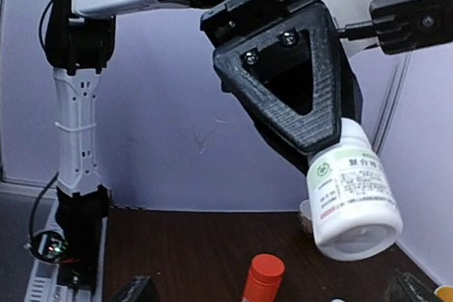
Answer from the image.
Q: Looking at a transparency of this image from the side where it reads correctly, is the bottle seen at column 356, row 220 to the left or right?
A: right
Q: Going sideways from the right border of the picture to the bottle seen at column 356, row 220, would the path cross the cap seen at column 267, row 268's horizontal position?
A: no
